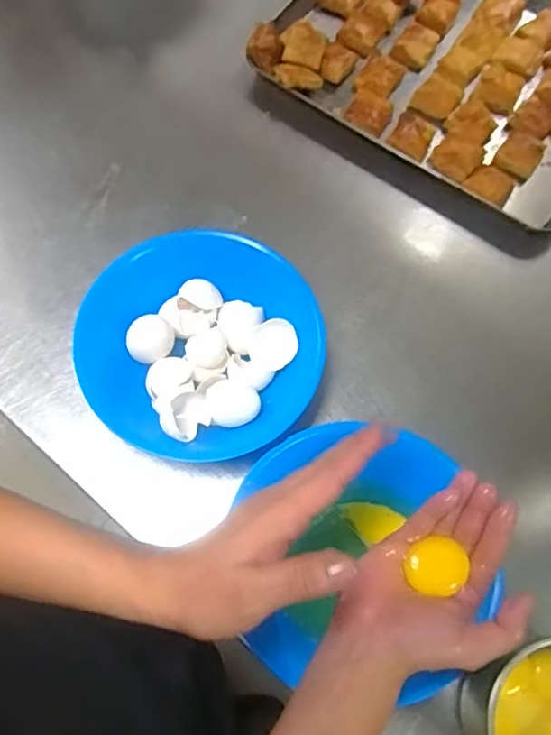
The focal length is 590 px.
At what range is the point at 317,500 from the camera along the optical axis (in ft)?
1.041

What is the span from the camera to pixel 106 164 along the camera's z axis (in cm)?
66.6

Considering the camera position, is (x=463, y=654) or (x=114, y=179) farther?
(x=114, y=179)

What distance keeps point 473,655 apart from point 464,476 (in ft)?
0.373

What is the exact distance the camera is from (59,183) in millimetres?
649

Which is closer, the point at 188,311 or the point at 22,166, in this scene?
the point at 188,311

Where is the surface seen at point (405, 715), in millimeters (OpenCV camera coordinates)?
(107, 293, 475)

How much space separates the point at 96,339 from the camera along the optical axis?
20.64 inches

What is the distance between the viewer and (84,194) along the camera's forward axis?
0.649m

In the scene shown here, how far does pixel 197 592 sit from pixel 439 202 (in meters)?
0.530

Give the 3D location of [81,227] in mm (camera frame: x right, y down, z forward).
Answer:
(-211, -146, 639)

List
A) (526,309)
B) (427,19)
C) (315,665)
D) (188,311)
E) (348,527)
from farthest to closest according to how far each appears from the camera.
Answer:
(427,19) → (526,309) → (188,311) → (348,527) → (315,665)

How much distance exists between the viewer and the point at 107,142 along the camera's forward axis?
67.6cm

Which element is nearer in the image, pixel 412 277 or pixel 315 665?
pixel 315 665

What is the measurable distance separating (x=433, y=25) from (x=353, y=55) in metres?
0.105

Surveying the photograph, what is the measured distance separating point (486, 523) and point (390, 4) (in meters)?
0.634

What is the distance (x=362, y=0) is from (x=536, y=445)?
56.3cm

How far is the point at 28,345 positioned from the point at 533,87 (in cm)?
63.5

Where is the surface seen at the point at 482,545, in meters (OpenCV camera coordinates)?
(0.140, 0.124, 0.403)

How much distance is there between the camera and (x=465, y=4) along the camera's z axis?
0.766 metres

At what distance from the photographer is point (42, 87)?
71.5 centimetres

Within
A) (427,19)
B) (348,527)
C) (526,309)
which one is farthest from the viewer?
(427,19)

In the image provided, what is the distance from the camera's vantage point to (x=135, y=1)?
760mm
